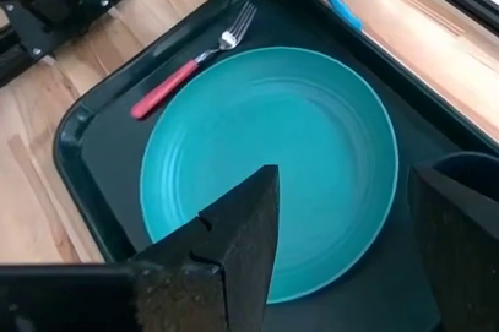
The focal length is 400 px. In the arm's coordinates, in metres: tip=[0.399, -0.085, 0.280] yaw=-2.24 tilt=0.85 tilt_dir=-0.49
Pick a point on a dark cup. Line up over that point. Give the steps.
Dark cup: pixel (478, 170)
Going straight down, the gripper lands at: (381, 273)
Offset right in the picture ≈ 0.083 m
Offset up in the picture ≈ 0.068 m
Picture right, in the arm's axes = (cos(yaw), sin(yaw)) = (cos(-2.24), sin(-2.24)) = (-0.620, -0.784)
Picture up, in the arm's axes = (-sin(yaw), cos(yaw)) = (0.784, -0.620)
Move = offset right · picture right + offset up · picture up = 0.083 · (-0.620, -0.784) + 0.068 · (0.784, -0.620) = (0.002, -0.107) m
Goal = tip + move = (0.399, -0.085) + (0.002, -0.107) = (0.401, -0.192) m
Distance to move = √(0.002² + (-0.107)²) = 0.107 m
Already lined up (within 0.02 m)? 0.107 ≥ 0.02, so no
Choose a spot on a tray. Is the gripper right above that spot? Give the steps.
Tray: pixel (378, 299)
Going straight down, the gripper lands at: (381, 273)
Offset right in the picture ≈ -0.005 m
Offset up in the picture ≈ -0.022 m
Picture right, in the arm's axes = (cos(yaw), sin(yaw)) = (cos(-2.24), sin(-2.24)) = (-0.620, -0.784)
Picture up, in the arm's axes = (-sin(yaw), cos(yaw)) = (0.784, -0.620)
Move = offset right · picture right + offset up · picture up = -0.005 · (-0.620, -0.784) + (-0.022) · (0.784, -0.620) = (-0.014, 0.018) m
Goal = tip + move = (0.399, -0.085) + (-0.014, 0.018) = (0.385, -0.067) m
Distance to move = √((-0.014)² + 0.018²) = 0.023 m
Lined up (within 0.02 m)? 0.023 ≥ 0.02, so no
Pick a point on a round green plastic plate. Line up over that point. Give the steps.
Round green plastic plate: pixel (280, 109)
Going straight down, the gripper lands at: (381, 273)
Offset right in the picture ≈ -0.097 m
Offset up in the picture ≈ 0.168 m
Picture right, in the arm's axes = (cos(yaw), sin(yaw)) = (cos(-2.24), sin(-2.24)) = (-0.620, -0.784)
Picture up, in the arm's axes = (-sin(yaw), cos(yaw)) = (0.784, -0.620)
Move = offset right · picture right + offset up · picture up = -0.097 · (-0.620, -0.784) + 0.168 · (0.784, -0.620) = (0.192, -0.028) m
Goal = tip + move = (0.399, -0.085) + (0.192, -0.028) = (0.591, -0.113) m
Distance to move = √(0.192² + (-0.028)²) = 0.194 m
Already lined up (within 0.02 m)? 0.194 ≥ 0.02, so no
